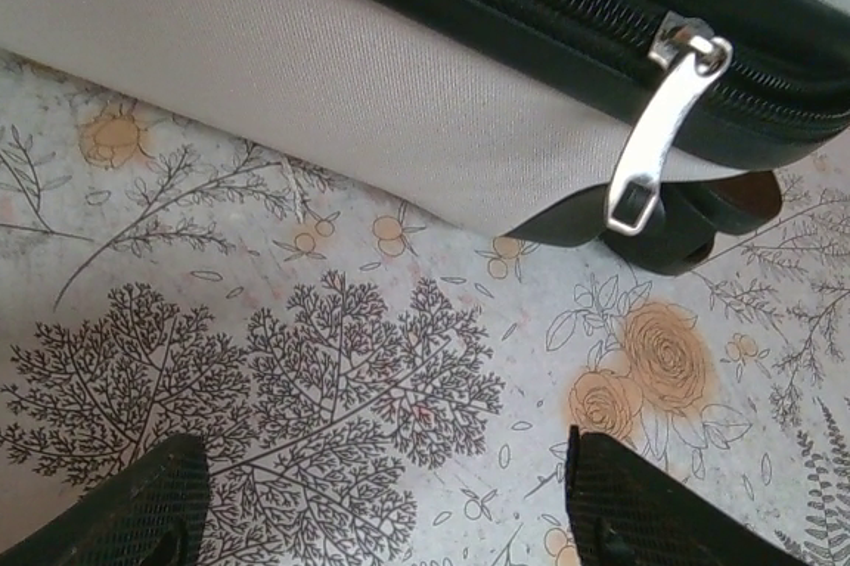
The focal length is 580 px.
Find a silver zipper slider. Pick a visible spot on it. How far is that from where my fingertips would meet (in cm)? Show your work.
Where the fingertips would meet: at (388, 462), depth ≈ 9.6 cm
Silver zipper slider: at (694, 58), depth ≈ 10.5 cm
Forward = object depth − fingertip depth = 10.5 − 9.6 = 0.9 cm
Right of the fingertips ≈ 5.6 cm
Down from the fingertips ≈ -7.1 cm
Distance = √(forward² + right² + down²) = √(0.9² + 5.6² + (-7.1)²) = 9.1 cm
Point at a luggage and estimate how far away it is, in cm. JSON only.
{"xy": [517, 72], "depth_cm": 12.1}
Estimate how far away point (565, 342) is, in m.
0.21
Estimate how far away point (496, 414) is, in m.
0.19
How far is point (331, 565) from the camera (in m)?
0.15
